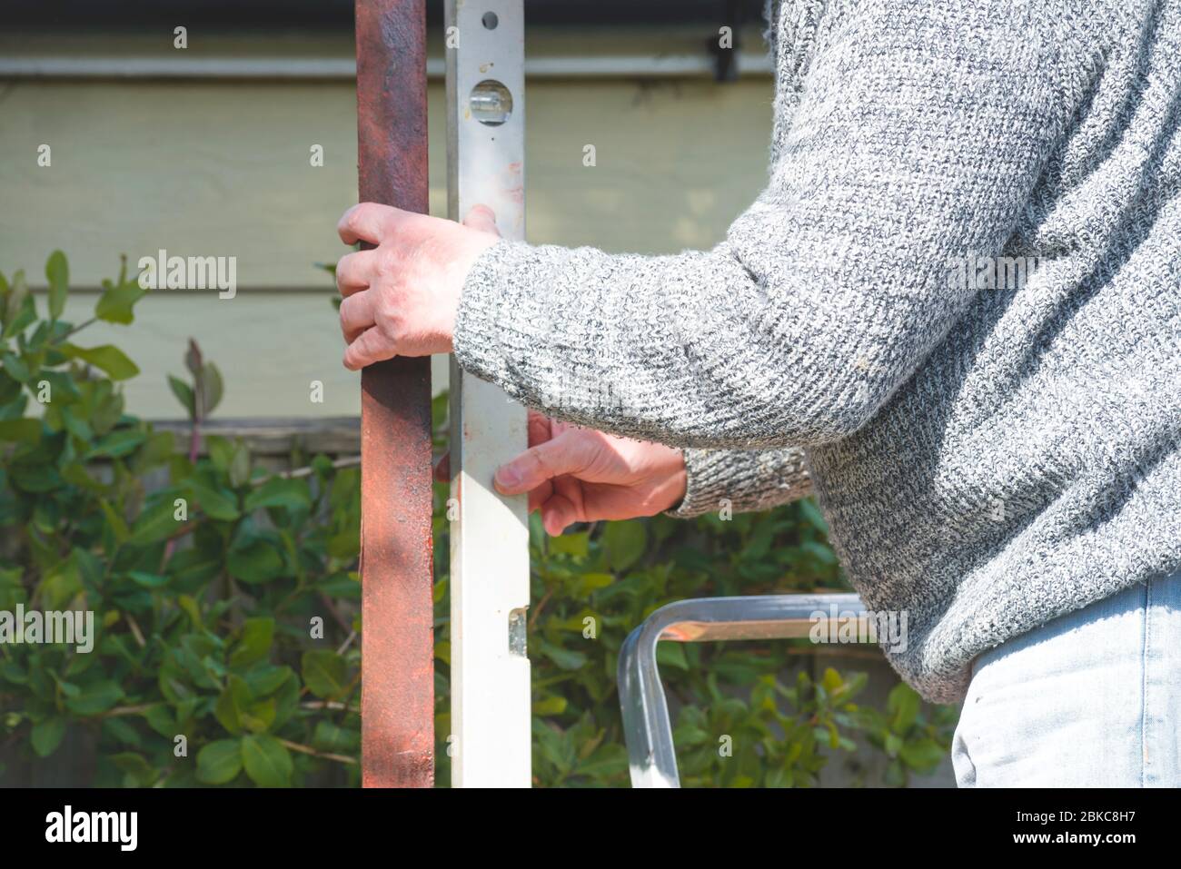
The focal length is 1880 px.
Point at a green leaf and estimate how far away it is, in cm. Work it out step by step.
Position in the image: (103, 359)
Edges: (59, 345), (138, 370)
Size in the image = √((138 - 59)² + (370 - 345)²) = 83 px
True size ≈ 7.7 cm
Distance from the camera = focal length · true size / size in the image = 1880 · 7.7 / 83 = 174.4 cm
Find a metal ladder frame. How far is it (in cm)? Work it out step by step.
Position in the image: (705, 629)
Edges: (625, 719), (854, 594)
Size in the image = √((854 - 625)² + (719 - 594)²) = 261 px
True size ≈ 18.2 cm
Distance from the camera = focal length · true size / size in the image = 1880 · 18.2 / 261 = 131.1 cm
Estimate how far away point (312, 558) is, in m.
1.798
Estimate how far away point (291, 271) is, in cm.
221.8
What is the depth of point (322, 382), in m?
2.202
